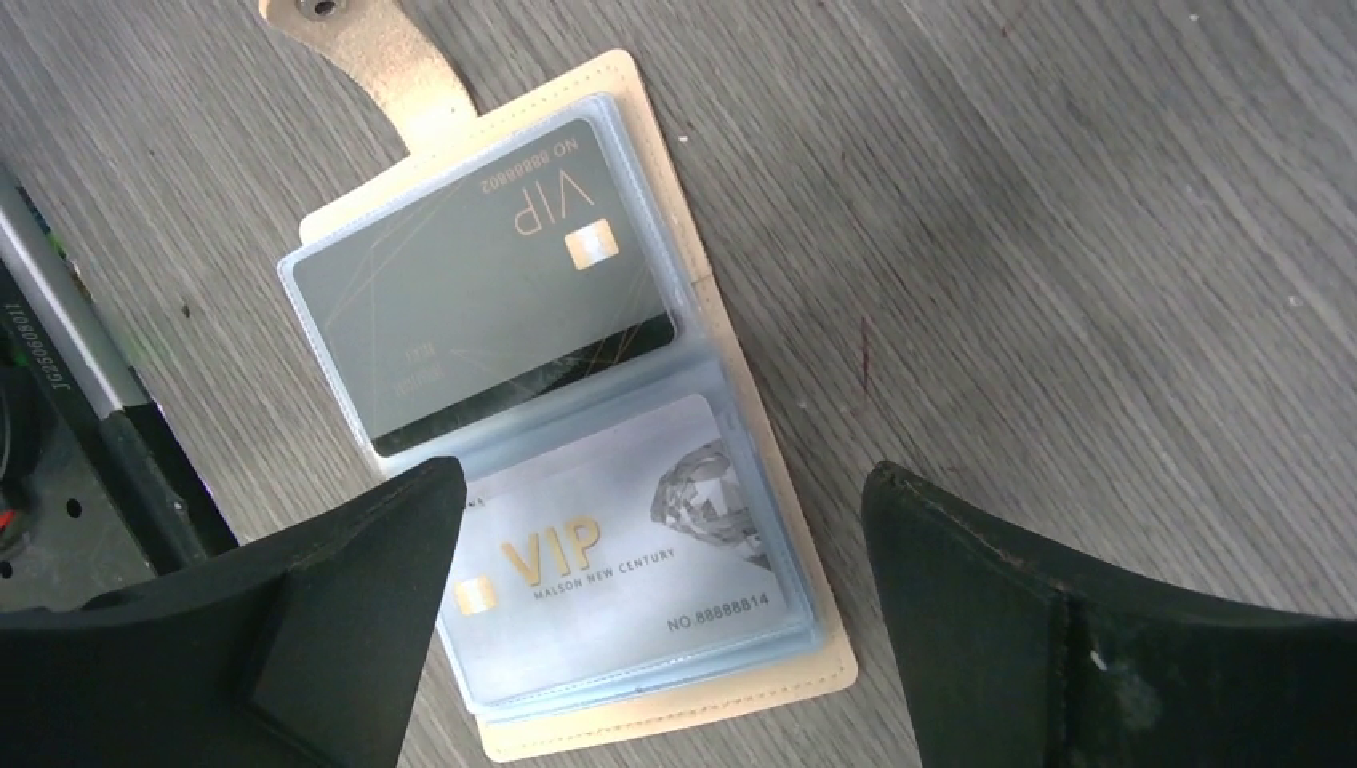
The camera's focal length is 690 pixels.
Is the width of the dark grey VIP credit card at (480, 304) above 100 mm?
(1) Yes (2) No
(2)
How far is the dark grey VIP credit card at (480, 304) to the pale VIP credit card at (624, 560)?
(1) 33 mm (2) 70 mm
(2)
